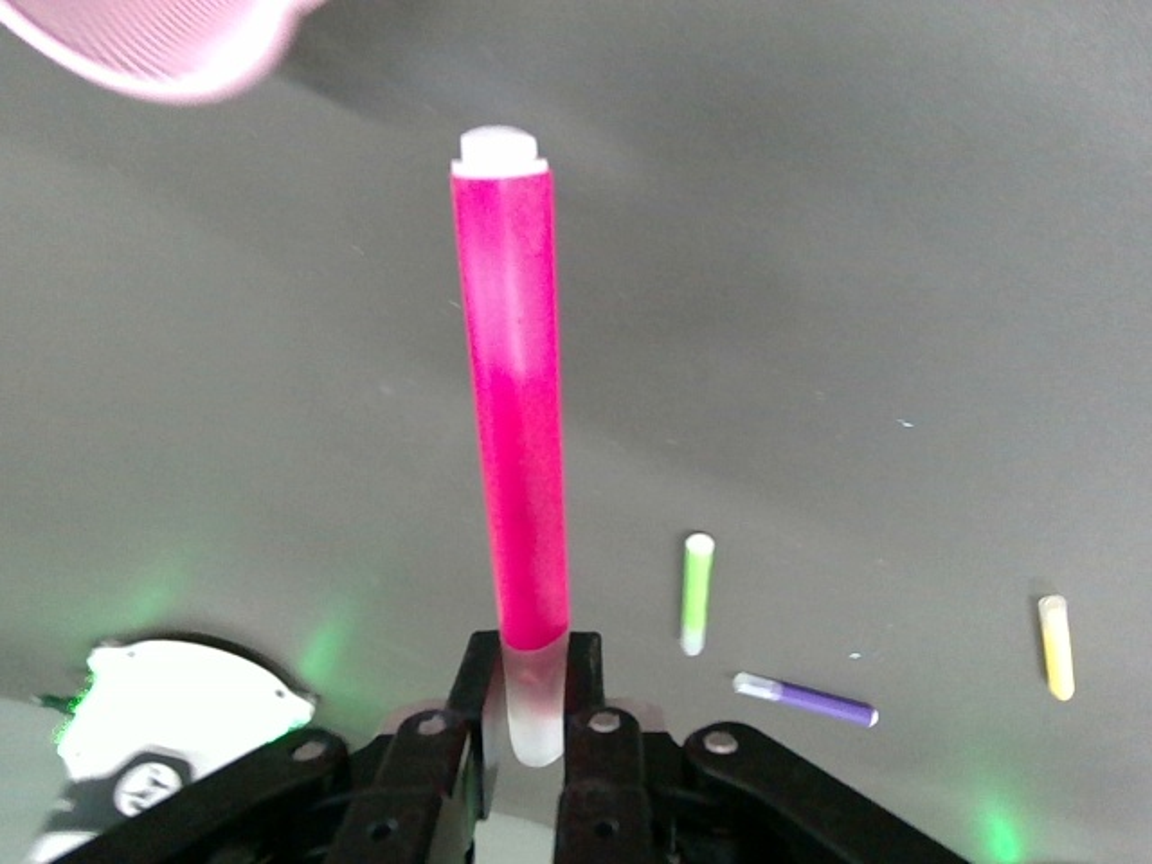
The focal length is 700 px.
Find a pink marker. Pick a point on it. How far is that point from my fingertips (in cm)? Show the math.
Where the fingertips would meet: pixel (537, 703), depth ≈ 16.4 cm
Pink marker: pixel (501, 184), depth ≈ 9.1 cm
Ahead = object depth − fingertip depth = 9.1 − 16.4 = -7.3 cm
Right of the fingertips ≈ 0.0 cm
Down from the fingertips ≈ -9.6 cm
Distance = √(ahead² + right² + down²) = √((-7.3)² + 0.0² + (-9.6)²) = 12.1 cm
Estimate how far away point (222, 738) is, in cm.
55.6
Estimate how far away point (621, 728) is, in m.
0.117
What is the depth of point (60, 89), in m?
0.279
